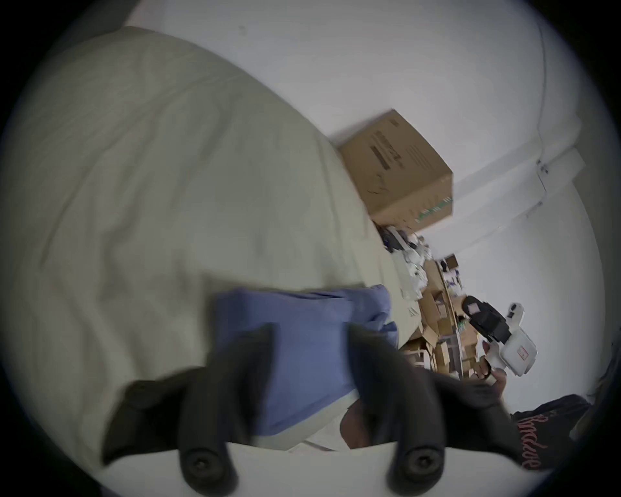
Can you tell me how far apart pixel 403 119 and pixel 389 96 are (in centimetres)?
17.2

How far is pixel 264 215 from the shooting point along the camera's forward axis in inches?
10.90

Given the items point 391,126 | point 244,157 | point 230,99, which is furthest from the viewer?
point 391,126

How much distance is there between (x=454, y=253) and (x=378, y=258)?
2.713 m

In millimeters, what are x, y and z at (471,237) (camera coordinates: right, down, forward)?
(2625, -186, 2261)

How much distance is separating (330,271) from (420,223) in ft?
3.291

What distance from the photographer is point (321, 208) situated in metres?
0.452

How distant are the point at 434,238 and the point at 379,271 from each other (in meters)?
2.604

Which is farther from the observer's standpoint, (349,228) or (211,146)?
(349,228)

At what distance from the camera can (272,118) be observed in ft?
1.615

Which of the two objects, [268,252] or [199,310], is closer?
[199,310]

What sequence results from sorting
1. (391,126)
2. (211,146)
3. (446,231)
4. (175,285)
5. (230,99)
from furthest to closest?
(446,231) → (391,126) → (230,99) → (211,146) → (175,285)

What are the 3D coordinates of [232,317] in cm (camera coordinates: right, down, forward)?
(-7.4, 6.5, 15.7)

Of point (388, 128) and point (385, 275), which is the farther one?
point (388, 128)

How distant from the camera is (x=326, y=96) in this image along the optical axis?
790 millimetres

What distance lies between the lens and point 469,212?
2.152 metres

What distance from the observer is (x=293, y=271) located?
27.5cm

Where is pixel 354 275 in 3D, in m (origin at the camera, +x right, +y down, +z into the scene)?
(0.106, 0.065, 0.439)

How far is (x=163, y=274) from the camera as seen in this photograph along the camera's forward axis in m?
0.132

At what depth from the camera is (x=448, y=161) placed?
137.4 cm

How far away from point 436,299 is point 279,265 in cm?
190.2

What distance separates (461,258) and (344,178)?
9.373ft

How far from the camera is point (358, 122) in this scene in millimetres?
982
